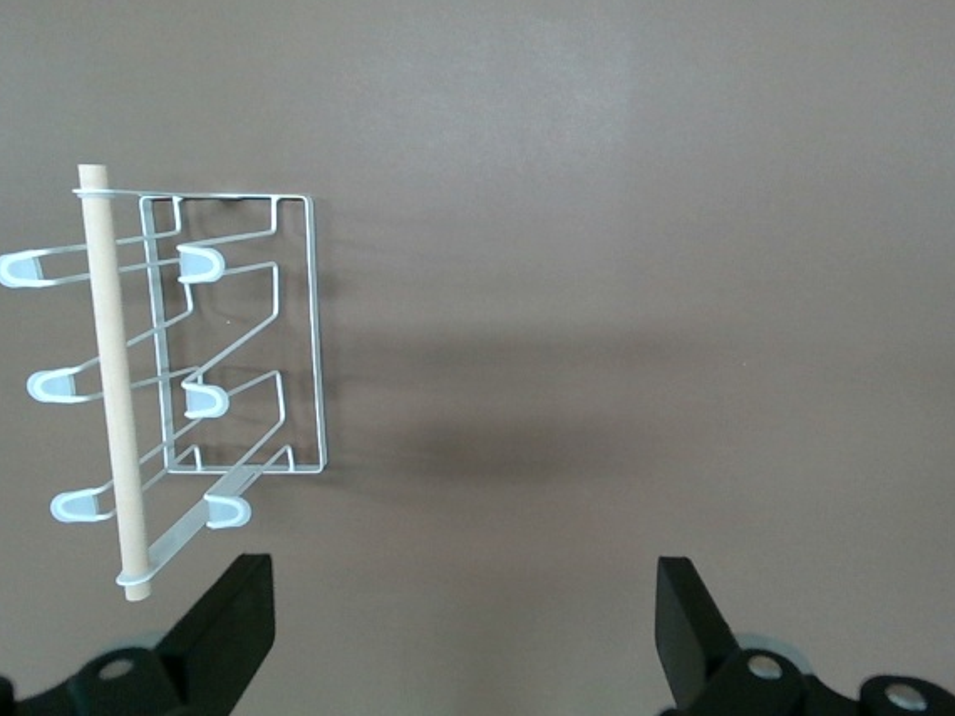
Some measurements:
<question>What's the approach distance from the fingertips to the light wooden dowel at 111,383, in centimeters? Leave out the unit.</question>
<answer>19.2</answer>
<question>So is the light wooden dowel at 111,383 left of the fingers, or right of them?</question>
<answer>left</answer>
